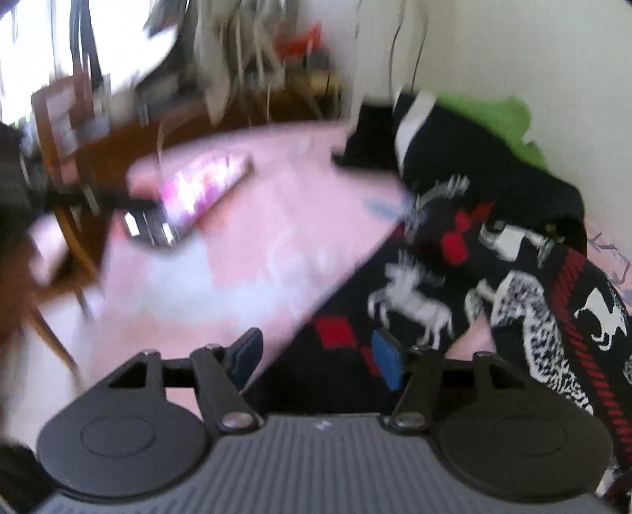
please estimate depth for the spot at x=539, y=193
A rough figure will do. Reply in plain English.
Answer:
About 225 mm from the camera.
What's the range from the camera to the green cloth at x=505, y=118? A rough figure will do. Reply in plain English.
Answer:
It's roughly 257 mm from the lens.
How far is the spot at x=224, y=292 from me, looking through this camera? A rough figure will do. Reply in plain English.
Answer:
I'd say 204 mm.
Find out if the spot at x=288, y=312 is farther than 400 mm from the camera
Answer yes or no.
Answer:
No
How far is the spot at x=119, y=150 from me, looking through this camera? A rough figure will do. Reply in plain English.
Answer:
Roughly 479 mm from the viewpoint.
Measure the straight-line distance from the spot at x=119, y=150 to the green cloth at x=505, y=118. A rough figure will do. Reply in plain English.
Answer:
Roughly 686 mm.
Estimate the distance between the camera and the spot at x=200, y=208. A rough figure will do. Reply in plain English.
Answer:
It's roughly 270 mm from the lens.
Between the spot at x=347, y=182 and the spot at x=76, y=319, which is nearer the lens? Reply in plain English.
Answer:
Closer: the spot at x=76, y=319
